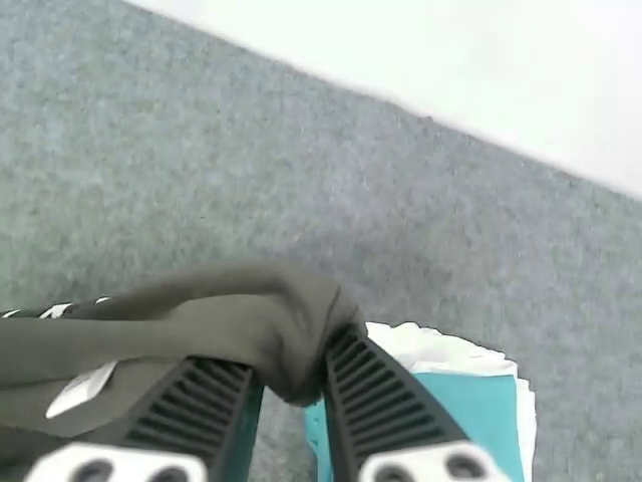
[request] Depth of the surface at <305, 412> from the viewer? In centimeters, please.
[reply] 32.1 centimeters
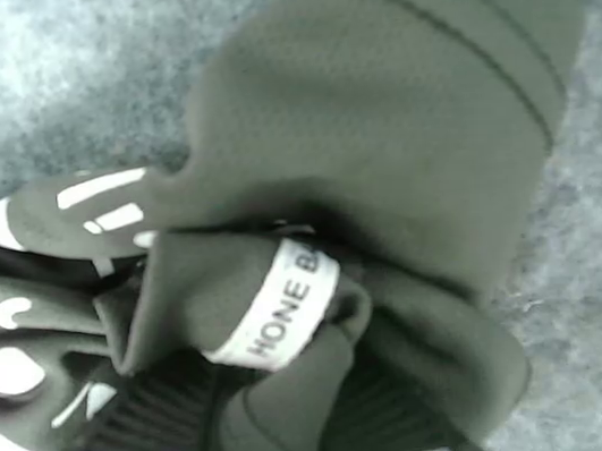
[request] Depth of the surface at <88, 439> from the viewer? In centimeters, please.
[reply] 8.4 centimeters
